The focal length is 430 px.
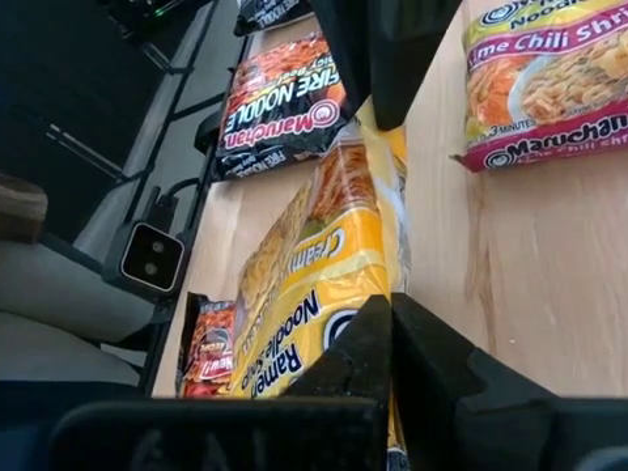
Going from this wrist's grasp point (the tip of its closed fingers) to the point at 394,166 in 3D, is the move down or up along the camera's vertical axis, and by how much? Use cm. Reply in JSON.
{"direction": "up", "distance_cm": 4.3}

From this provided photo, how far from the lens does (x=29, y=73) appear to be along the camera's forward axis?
1.86 m

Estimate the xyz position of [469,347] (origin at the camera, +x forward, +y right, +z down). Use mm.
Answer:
(72, 27, 20)

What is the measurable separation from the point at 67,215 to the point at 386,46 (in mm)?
2091

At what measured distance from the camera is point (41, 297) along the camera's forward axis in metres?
0.70

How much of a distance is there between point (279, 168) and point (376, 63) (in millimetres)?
193

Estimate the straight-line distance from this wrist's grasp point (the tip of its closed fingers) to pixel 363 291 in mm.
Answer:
7

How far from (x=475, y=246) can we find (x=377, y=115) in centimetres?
9.9

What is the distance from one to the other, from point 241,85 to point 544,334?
0.29 meters

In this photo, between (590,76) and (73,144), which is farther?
(73,144)

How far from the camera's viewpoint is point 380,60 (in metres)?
0.14

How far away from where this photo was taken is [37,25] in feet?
6.22

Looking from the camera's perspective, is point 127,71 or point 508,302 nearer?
point 508,302

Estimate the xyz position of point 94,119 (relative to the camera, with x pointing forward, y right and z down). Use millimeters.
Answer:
(2040, -1024, -543)

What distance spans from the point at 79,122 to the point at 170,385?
6.752 feet

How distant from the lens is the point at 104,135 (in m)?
2.07

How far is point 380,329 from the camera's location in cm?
8.1

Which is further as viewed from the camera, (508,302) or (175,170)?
(175,170)

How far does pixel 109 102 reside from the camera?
6.891 ft

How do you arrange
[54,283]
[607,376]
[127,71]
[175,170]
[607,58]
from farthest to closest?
[127,71] → [175,170] → [54,283] → [607,58] → [607,376]

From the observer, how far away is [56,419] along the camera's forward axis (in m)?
0.69

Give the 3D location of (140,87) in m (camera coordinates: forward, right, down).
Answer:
(2.231, -0.890, -0.766)

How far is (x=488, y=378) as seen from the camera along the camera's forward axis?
6.1 cm

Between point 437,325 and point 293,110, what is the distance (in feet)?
0.83

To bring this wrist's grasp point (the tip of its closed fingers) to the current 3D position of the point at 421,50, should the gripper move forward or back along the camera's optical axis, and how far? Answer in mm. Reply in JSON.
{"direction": "forward", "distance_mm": 28}

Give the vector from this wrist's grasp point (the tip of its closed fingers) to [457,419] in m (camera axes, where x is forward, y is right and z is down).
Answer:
(-0.052, 0.002, 0.006)

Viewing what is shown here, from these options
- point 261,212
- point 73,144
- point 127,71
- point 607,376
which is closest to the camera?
point 607,376
